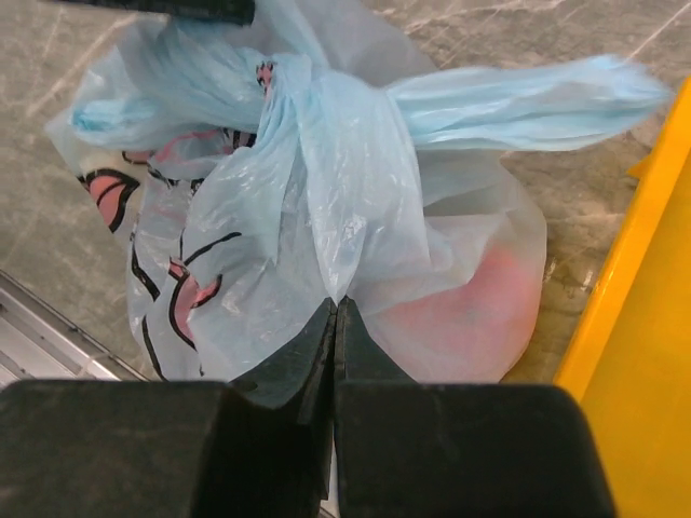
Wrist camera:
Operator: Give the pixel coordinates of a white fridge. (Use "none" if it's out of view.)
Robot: none
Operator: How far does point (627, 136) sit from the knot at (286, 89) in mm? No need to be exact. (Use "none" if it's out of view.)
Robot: 218
